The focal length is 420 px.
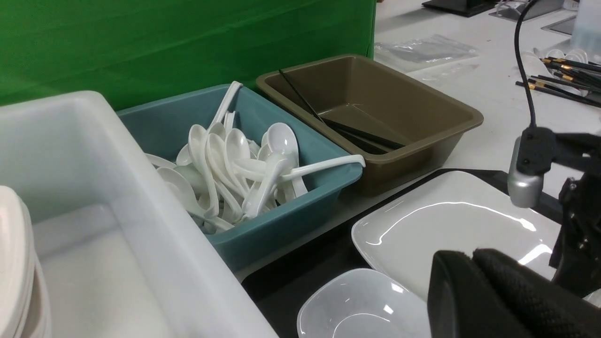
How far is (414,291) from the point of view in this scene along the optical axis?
1.527ft

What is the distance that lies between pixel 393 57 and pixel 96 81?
740 mm

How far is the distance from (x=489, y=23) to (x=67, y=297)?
1.351 meters

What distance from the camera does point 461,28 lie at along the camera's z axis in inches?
50.24

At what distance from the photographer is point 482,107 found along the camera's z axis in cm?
85.2

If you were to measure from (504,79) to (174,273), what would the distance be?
35.08 inches

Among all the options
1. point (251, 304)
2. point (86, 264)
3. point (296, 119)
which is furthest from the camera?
point (296, 119)

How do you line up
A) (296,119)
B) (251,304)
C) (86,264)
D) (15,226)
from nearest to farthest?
(251,304)
(15,226)
(86,264)
(296,119)

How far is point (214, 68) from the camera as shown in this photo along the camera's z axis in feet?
2.162

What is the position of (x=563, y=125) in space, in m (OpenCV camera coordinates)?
(0.492, -0.092, 0.801)

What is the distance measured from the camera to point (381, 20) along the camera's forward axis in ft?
4.356

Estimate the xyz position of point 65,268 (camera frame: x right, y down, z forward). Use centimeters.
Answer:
(-26.7, 10.7, 48.2)

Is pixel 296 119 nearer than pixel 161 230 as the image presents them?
No

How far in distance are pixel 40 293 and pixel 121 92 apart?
0.289 meters

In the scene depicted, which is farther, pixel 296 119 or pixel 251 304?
pixel 296 119

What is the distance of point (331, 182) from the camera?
1.585 ft

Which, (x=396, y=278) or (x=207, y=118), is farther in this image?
(x=207, y=118)

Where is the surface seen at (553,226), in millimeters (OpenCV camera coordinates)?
(316, 65, 535)

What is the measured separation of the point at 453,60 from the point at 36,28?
2.942 feet

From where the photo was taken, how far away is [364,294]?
44.4cm

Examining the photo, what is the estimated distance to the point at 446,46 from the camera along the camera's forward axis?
1.141 m

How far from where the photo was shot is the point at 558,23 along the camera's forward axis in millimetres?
1344

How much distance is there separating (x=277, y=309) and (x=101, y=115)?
11.34 inches
